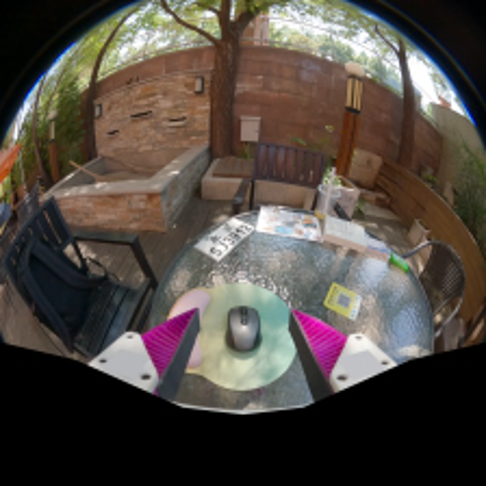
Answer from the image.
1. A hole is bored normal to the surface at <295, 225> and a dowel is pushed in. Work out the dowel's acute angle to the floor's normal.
Approx. 1°
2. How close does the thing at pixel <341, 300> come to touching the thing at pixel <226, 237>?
Approx. 10 in
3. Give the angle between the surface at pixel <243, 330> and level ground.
Approx. 4°
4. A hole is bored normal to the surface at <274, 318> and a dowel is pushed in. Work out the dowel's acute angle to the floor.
Approx. 90°
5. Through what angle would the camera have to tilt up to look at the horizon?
Approx. 40°
